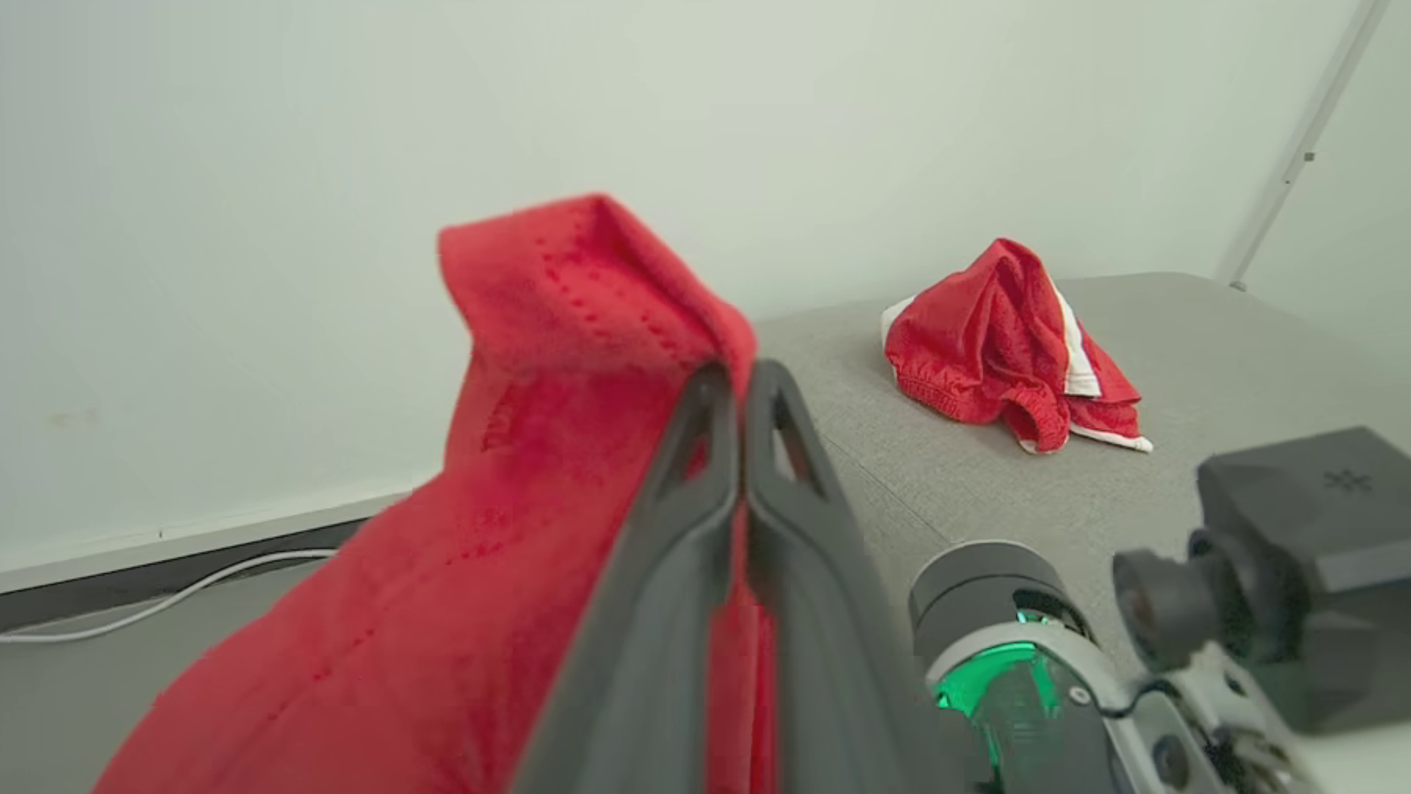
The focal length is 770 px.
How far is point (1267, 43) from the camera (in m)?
1.19
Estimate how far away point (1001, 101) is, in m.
0.92
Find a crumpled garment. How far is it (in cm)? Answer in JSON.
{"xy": [994, 352], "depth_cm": 56.5}
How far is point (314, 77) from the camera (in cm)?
51.1
